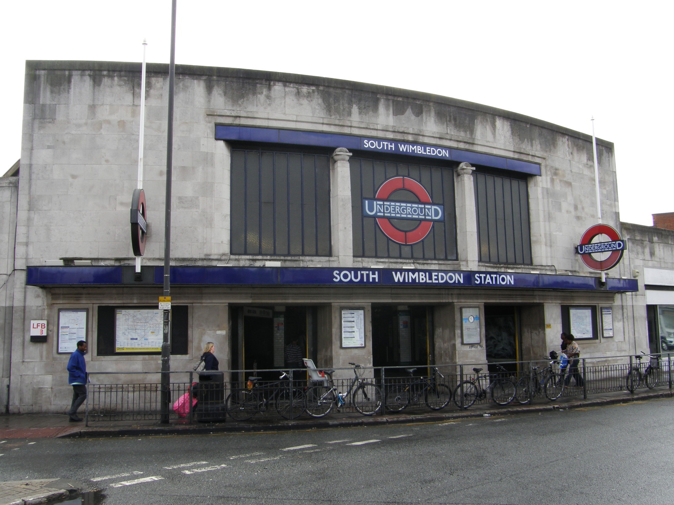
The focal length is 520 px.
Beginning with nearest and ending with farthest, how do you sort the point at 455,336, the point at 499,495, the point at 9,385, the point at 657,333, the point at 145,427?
the point at 499,495 < the point at 145,427 < the point at 9,385 < the point at 455,336 < the point at 657,333

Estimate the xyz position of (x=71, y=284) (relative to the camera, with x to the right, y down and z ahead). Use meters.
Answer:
(-6.20, 0.75, 12.25)

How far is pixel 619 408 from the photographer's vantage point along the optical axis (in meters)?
12.7

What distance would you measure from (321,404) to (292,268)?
11.4 feet

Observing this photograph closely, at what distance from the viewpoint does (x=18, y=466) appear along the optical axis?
25.6 feet

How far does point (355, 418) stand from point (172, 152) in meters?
7.34

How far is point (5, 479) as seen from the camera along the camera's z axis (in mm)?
7078

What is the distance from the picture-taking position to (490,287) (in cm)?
1545

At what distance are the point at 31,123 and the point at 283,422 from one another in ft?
32.0

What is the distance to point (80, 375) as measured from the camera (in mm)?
11164

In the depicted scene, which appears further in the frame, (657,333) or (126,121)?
(657,333)

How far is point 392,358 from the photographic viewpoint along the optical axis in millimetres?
16422

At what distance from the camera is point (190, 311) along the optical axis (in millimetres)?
13367

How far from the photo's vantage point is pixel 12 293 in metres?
12.8

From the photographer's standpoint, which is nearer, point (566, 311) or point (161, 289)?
point (161, 289)

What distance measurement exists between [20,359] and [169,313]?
13.9 ft

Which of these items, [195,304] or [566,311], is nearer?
[195,304]

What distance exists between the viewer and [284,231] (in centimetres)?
1455

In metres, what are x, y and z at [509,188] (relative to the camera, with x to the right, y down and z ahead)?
(5.92, -2.21, 18.02)

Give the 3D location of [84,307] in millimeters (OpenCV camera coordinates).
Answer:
(-6219, 1366, 12945)

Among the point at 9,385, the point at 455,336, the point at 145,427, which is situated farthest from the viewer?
the point at 455,336

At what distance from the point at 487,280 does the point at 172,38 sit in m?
10.3

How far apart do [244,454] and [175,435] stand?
2491 mm
